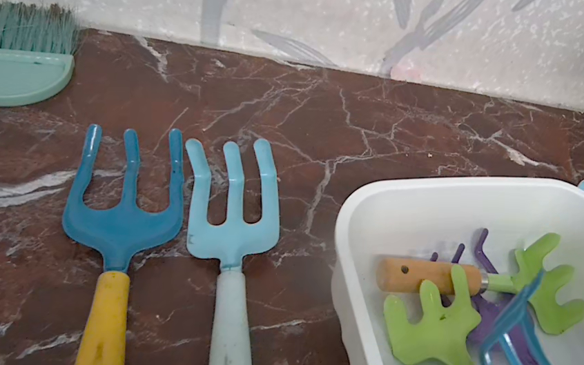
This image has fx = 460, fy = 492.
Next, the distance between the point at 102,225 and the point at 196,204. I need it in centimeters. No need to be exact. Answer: It's about 6 cm.
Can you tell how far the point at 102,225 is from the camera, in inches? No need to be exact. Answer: 13 in or so.
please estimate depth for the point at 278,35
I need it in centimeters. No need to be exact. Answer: Maybe 52 cm.
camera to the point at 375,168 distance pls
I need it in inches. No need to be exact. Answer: Around 17 in.
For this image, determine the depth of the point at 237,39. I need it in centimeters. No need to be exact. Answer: The point at 237,39 sits about 52 cm away.
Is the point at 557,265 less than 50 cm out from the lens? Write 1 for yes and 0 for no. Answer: 1
